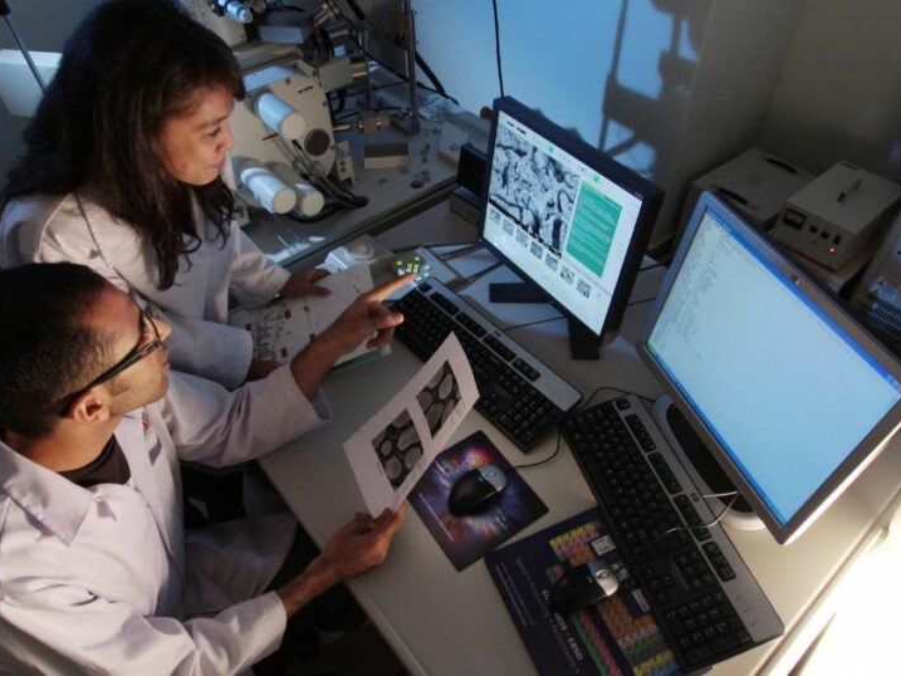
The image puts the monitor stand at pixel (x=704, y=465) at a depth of 42 inches.
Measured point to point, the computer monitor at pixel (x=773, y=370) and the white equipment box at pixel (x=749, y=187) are 45 inches apart.
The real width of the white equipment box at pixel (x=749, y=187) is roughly 8 inches.
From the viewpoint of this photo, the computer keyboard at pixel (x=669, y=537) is 38 inches away.
